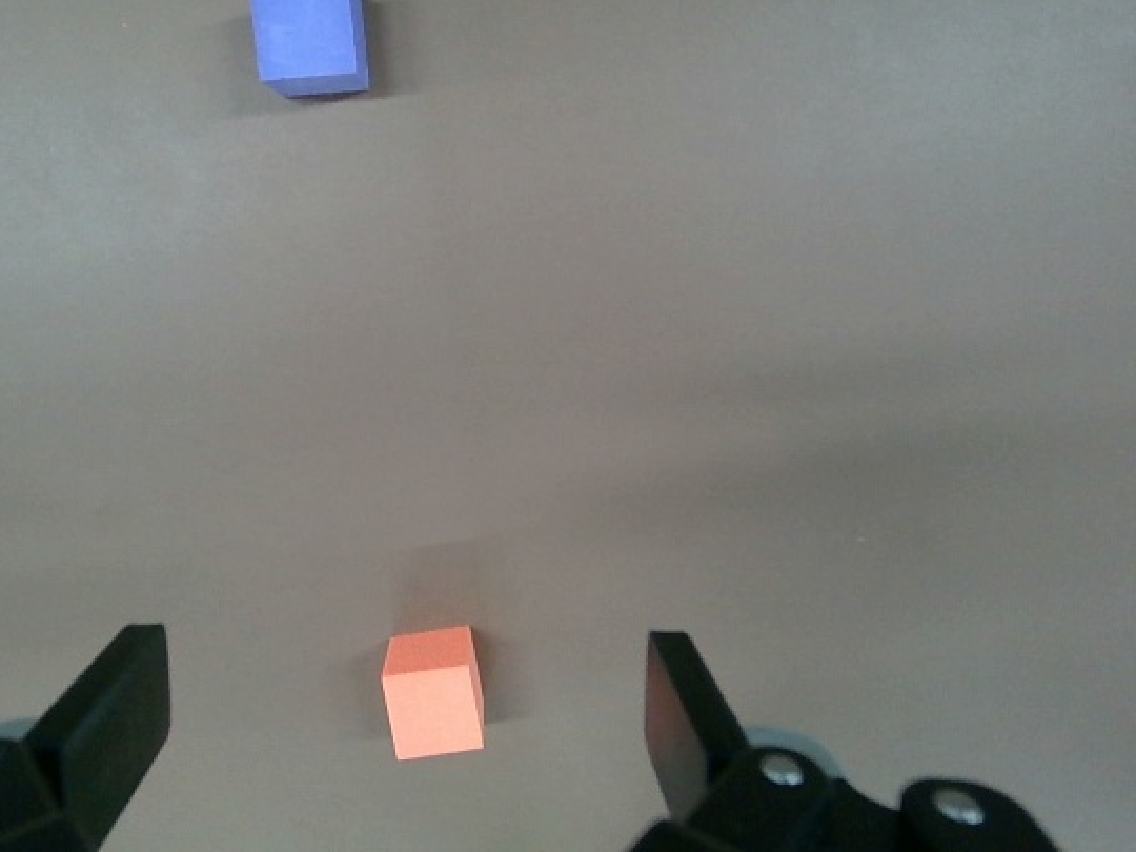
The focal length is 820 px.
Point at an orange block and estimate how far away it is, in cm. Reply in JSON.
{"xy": [430, 688], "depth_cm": 55.2}
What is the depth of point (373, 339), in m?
0.571
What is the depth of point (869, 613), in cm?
60.2
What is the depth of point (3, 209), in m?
0.558
